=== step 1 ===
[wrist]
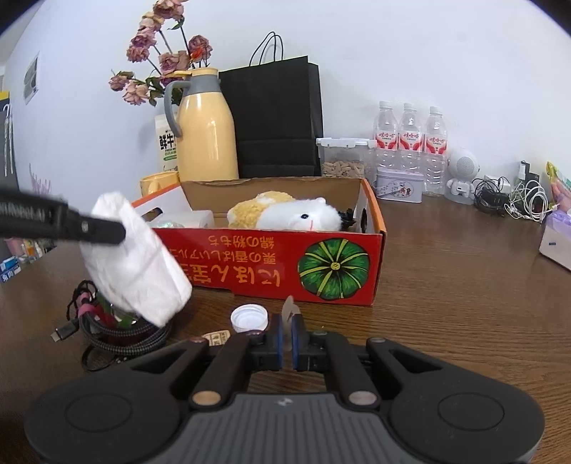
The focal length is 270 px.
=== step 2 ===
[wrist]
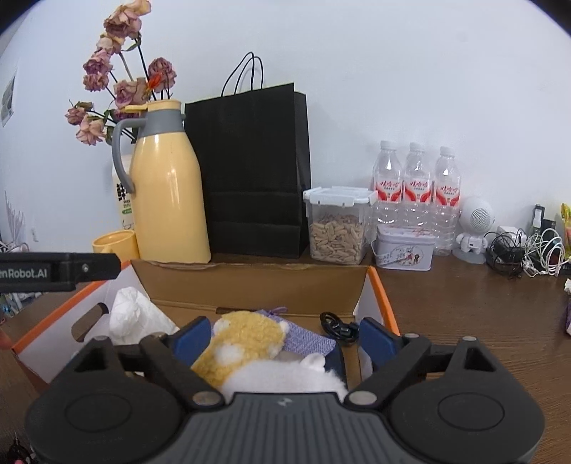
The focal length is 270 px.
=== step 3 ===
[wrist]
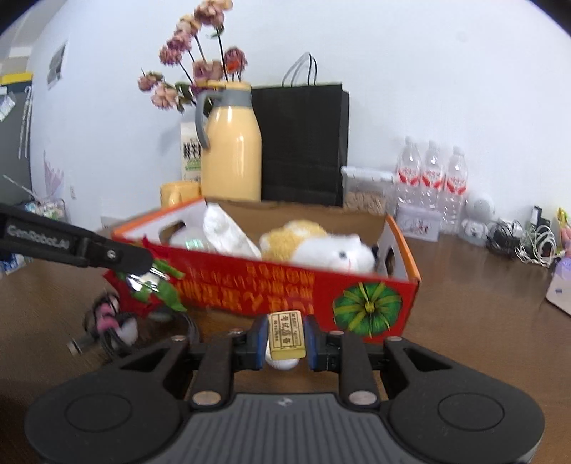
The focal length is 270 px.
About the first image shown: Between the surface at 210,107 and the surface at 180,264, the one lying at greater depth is the surface at 210,107.
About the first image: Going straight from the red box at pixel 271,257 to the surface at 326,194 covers 226 mm.
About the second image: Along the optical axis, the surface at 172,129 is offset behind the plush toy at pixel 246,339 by 202 mm.
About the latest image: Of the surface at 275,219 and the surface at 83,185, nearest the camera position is the surface at 275,219.
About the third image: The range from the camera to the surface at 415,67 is 491 mm.
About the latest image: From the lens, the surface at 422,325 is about 255 mm away.
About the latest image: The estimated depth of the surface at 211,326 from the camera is 244 mm.
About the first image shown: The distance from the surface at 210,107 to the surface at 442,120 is 534 mm.
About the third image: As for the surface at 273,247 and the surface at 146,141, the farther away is the surface at 146,141.
